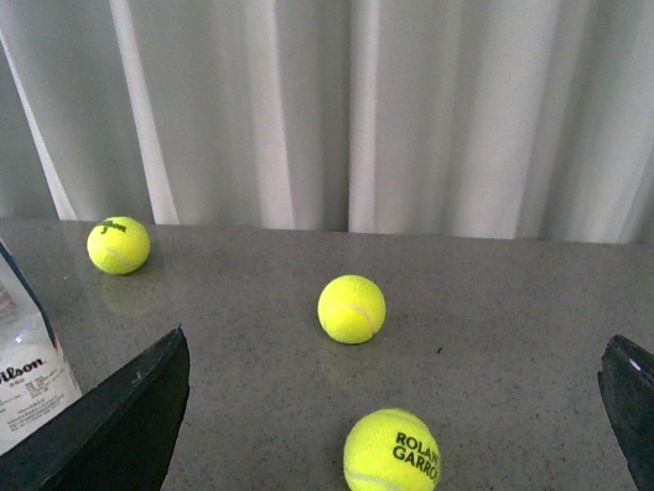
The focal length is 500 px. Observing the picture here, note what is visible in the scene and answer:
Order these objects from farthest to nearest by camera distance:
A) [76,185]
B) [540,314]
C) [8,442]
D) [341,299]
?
[76,185] → [540,314] → [341,299] → [8,442]

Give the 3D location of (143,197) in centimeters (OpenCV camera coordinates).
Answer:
(-26.9, -7.0, 73.1)

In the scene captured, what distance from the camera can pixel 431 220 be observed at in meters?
0.70

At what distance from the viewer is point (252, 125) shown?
0.64 meters

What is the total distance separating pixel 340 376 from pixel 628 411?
38.8 cm

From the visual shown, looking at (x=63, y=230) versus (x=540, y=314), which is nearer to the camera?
(x=540, y=314)

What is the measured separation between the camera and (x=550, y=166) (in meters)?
0.65

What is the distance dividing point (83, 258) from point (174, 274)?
13.0 cm

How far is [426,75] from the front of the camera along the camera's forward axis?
58.0cm

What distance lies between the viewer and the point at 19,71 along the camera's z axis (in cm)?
59.2

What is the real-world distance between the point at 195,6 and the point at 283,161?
20.8 centimetres

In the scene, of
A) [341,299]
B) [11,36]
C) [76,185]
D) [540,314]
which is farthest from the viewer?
[76,185]

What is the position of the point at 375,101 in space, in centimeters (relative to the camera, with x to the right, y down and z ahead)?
(5.8, -17.1, 57.9)

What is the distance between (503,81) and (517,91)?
0.79 inches

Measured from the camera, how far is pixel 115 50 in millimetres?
606

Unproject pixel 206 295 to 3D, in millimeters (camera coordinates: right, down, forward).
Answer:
(-138, 57, 572)

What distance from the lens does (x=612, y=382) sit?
0.10 meters

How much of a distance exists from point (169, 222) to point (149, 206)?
4.5 centimetres

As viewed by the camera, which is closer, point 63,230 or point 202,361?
point 202,361

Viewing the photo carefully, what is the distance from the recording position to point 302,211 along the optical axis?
689mm

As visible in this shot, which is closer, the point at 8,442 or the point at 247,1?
the point at 8,442

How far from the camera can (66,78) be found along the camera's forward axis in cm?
62.3
